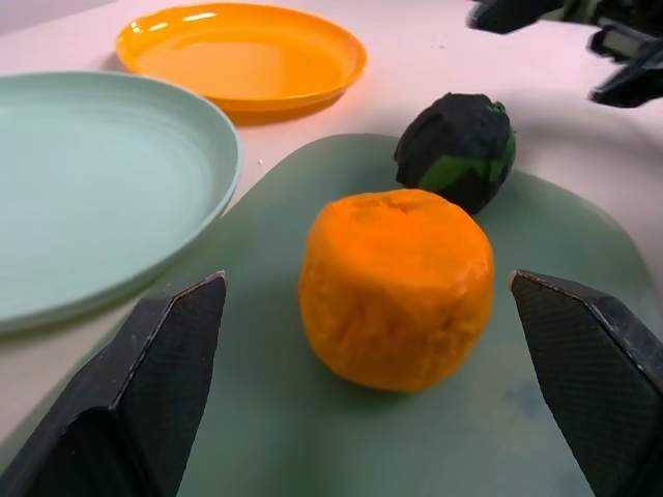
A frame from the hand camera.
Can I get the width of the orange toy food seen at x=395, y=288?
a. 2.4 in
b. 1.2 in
a
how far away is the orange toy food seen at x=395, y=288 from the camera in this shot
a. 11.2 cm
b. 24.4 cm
a
